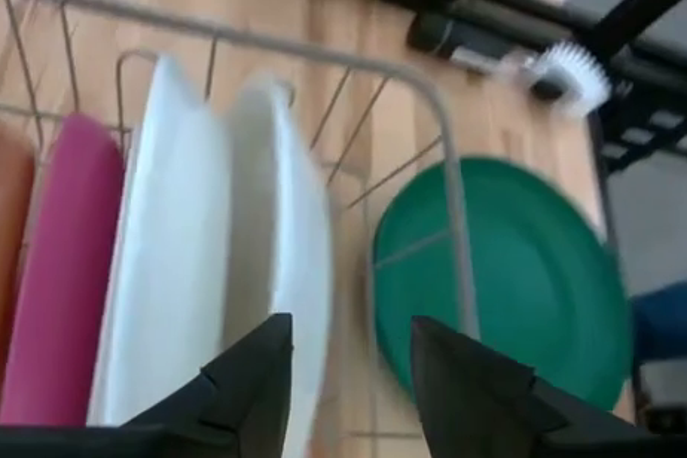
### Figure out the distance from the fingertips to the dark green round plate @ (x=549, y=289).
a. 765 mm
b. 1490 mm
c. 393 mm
c

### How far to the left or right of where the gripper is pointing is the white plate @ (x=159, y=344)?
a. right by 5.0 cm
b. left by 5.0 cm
b

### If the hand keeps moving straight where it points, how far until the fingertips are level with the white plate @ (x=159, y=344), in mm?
16 mm

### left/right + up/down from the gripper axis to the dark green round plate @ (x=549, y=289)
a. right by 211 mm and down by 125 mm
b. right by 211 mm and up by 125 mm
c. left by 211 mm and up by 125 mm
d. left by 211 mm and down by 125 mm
a

